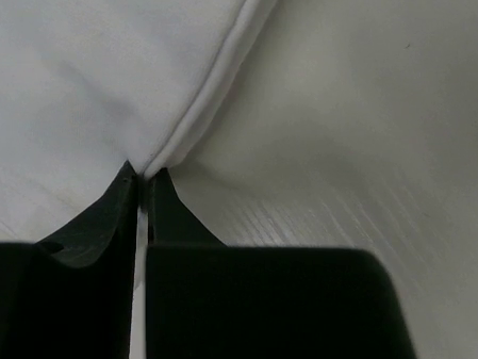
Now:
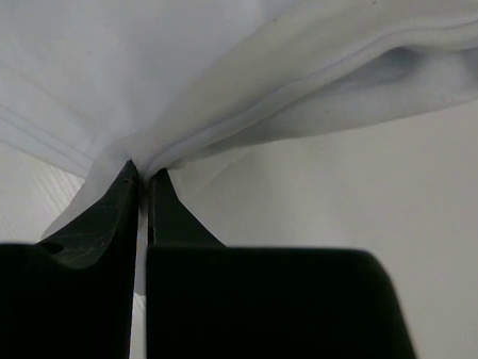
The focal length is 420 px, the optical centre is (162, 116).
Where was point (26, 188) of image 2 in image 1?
out of view
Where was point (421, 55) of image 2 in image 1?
out of view
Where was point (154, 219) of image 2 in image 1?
on the gripper
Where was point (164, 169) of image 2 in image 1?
on the gripper
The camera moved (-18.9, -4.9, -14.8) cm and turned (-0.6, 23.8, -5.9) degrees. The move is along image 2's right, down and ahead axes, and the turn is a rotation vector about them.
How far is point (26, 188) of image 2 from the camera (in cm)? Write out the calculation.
Same point in image 1: out of view, so can't triangulate
Depth by eye ~ 27.5 cm
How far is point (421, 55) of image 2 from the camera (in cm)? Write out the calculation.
Same point in image 1: out of view, so can't triangulate
Depth by eye ~ 20.6 cm
